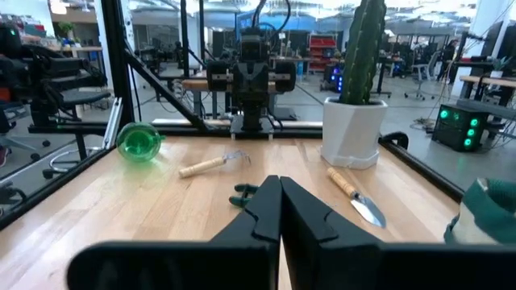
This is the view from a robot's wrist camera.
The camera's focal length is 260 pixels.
[request] So if the wooden handle located at (215, 162) were to go to where the cactus located at (366, 31) is, what's that move in the camera's left/right, up/down and forward/back?
[reply] 304 millimeters to the right, 263 millimeters up, 34 millimeters back
[request] In this wrist-camera shot, is the cactus to the right or the left of the bottle?
[reply] right
[request] To head to the bottle, should the cactus move down or up in the image?
[reply] down
[request] Quick one: the bottle narrower than 30 millimeters?
[reply] no
